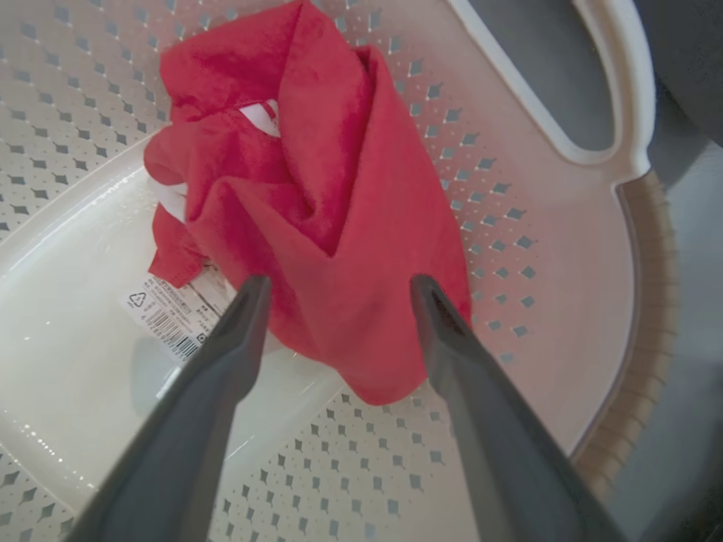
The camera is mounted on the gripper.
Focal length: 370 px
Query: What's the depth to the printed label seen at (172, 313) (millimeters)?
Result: approx. 219 mm
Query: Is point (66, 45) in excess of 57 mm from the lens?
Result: yes
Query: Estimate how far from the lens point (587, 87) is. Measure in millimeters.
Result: approx. 312 mm
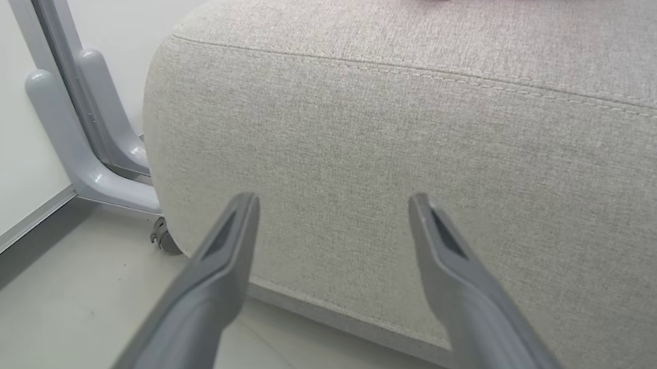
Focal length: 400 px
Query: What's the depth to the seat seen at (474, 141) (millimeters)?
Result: approx. 223 mm
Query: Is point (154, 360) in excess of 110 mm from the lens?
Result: no
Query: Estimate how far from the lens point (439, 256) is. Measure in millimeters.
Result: approx. 81 mm
